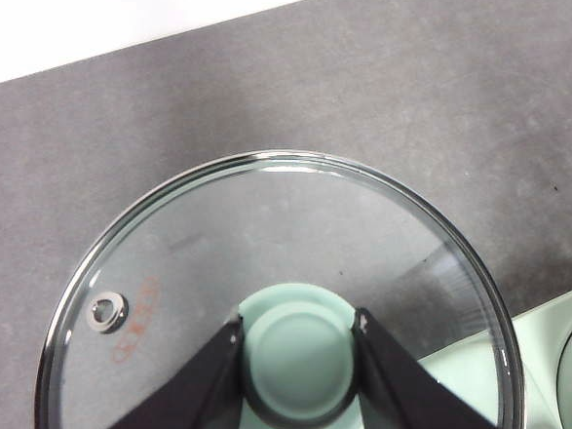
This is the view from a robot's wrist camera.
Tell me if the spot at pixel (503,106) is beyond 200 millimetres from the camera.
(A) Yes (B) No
A

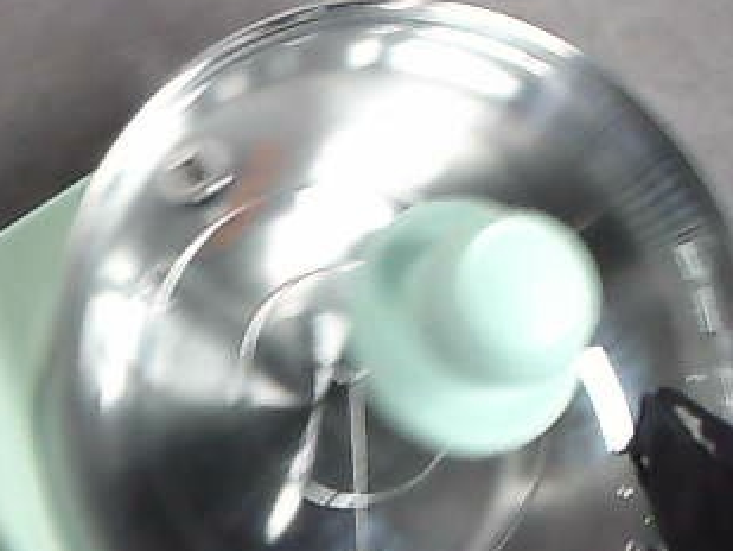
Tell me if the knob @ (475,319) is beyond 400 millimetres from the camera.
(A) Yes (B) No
B

